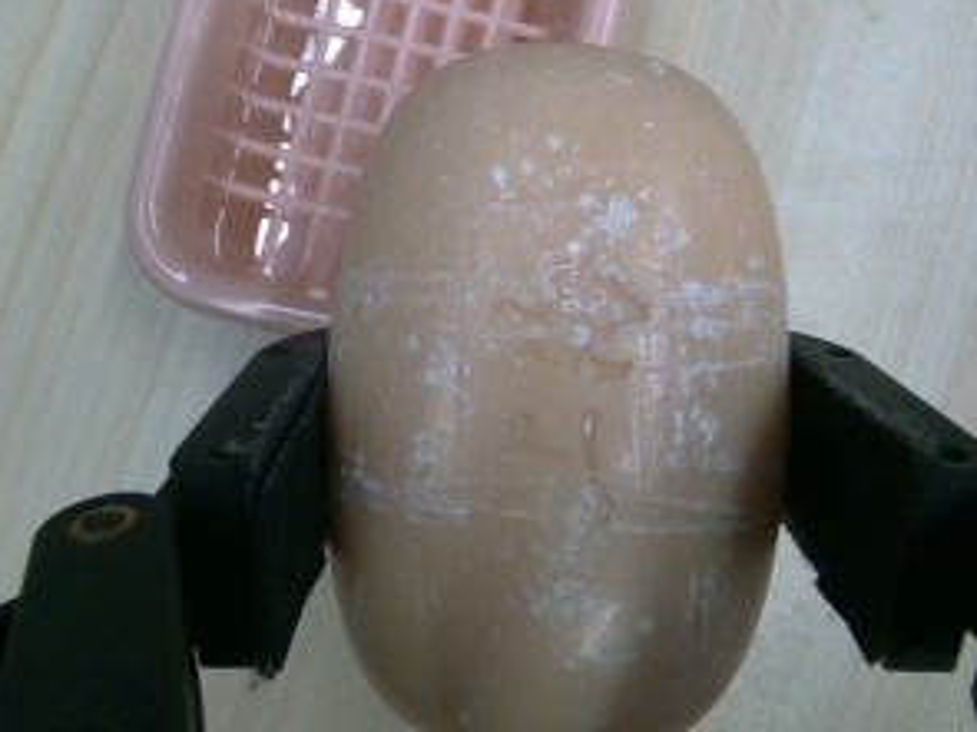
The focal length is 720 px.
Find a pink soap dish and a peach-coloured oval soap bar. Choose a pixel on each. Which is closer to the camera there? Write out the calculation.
Pink soap dish: at (319, 21), depth ≈ 16.2 cm
Peach-coloured oval soap bar: at (561, 329), depth ≈ 7.3 cm
Compare the depths: 7.3 < 16.2
Closer: peach-coloured oval soap bar
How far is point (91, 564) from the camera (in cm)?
6.1
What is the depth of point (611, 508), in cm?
7.3
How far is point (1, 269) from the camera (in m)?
0.173
